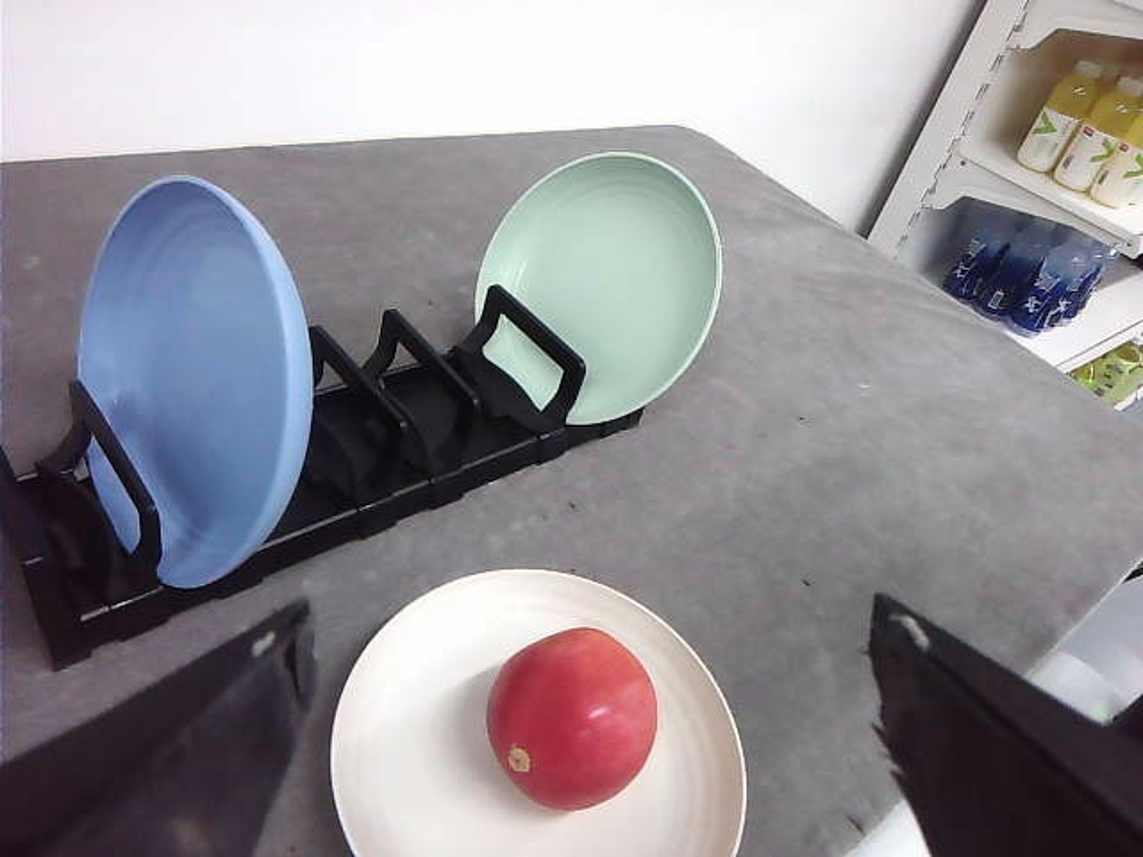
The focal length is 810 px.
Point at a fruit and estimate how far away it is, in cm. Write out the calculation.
Position in the image: (574, 709)
Opposite edges: (541, 639), (605, 798)
Size in pixels = √((605 - 541)² + (798 - 639)²) = 171 px
Physical size ≈ 7.5 cm
Depth = focal length · physical size / size in pixels = 810 · 7.5 / 171 = 35.5 cm
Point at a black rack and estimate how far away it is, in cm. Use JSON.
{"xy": [402, 438], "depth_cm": 46.3}
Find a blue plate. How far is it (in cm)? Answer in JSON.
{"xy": [191, 331], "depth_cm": 43.9}
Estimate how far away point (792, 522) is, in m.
0.598
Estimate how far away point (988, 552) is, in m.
0.630
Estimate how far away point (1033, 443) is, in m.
0.769
